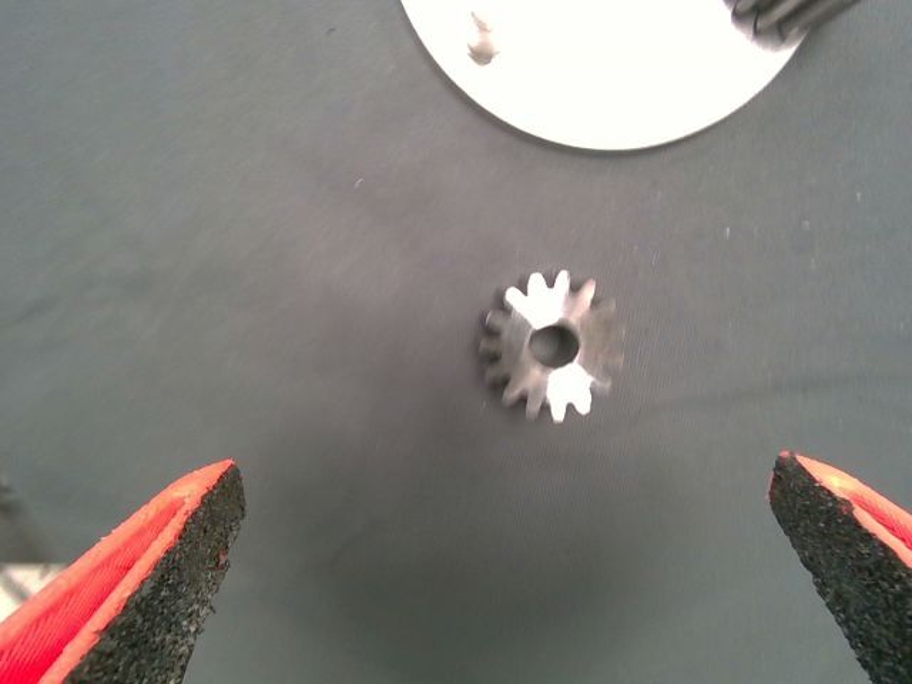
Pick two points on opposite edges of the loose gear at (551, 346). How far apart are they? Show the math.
Actual size ≈ 4.1 cm
Edges: (507, 403), (593, 295)
Size in pixels = √((593 − 507)² + (403 − 295)²) = 138 px
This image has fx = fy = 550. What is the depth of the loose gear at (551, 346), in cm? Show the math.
Distance from the camera = focal length × actual size ÷ size in pixels = 550 × 4.1 ÷ 138 = 16.3 cm
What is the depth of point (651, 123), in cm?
16.9
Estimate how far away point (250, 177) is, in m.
0.176
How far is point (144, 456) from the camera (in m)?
0.187
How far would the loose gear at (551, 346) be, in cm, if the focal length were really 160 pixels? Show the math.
Distance from the camera = focal length × actual size ÷ size in pixels = 160 × 4.1 ÷ 138 = 4.8 cm
